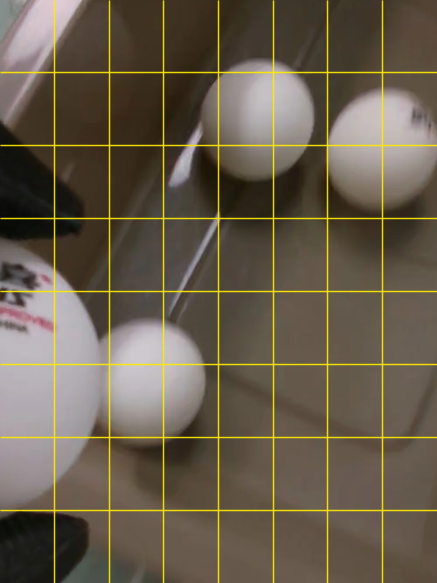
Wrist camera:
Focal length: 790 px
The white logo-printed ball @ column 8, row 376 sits 89 mm from the camera.
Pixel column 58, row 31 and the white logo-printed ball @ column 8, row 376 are 150 mm apart.
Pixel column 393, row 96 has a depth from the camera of 294 mm.
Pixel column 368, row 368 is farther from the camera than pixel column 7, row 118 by 93 mm.
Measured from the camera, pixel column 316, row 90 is 328 mm away.
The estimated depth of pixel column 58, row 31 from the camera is 216 mm.
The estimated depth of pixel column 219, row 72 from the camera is 322 mm.
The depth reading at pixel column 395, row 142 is 286 mm.
